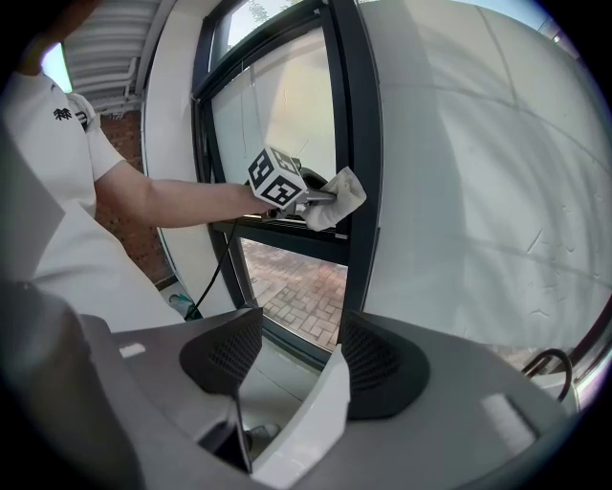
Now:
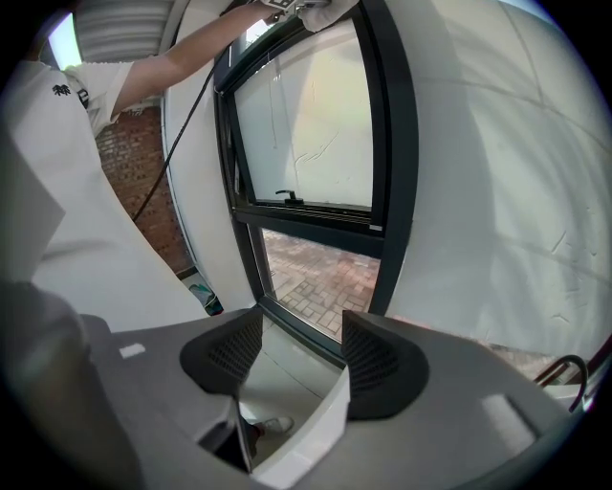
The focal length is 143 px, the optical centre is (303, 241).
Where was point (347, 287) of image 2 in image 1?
[328, 291]
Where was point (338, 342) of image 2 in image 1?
[321, 346]
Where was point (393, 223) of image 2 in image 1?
[357, 231]
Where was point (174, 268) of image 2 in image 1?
[153, 278]
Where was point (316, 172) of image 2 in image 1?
hidden
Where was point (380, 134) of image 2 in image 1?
[342, 144]
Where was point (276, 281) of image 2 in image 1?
[258, 288]
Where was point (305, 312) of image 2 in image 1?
[287, 318]
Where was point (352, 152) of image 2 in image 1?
[321, 161]
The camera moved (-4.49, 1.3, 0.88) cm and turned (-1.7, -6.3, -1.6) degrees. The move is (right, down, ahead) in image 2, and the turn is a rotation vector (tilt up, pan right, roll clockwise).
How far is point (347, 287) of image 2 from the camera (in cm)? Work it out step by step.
Match in image 1: (328, 291)
Lens distortion: small
With the camera's turn undone = (328, 291) rotated by (1.7, 6.3, 1.6) degrees = (343, 288)
Shift in x = 343 − 347 = -4 px, too small to triangulate
Depth by eye ≈ 144.4 cm
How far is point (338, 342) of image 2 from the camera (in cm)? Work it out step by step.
Match in image 1: (321, 346)
Lens distortion: too large to triangulate
Depth by eye ≈ 76.1 cm
